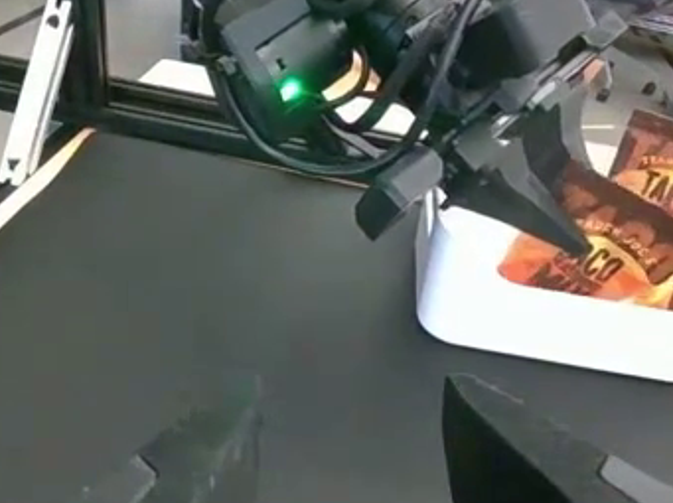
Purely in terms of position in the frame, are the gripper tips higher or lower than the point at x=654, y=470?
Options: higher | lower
higher

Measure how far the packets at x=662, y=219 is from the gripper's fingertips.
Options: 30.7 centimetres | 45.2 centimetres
30.7 centimetres

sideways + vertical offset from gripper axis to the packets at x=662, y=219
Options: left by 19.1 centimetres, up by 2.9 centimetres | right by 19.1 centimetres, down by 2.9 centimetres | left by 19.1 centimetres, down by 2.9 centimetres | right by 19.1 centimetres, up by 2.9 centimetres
right by 19.1 centimetres, down by 2.9 centimetres

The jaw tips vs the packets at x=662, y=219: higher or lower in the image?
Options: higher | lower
lower

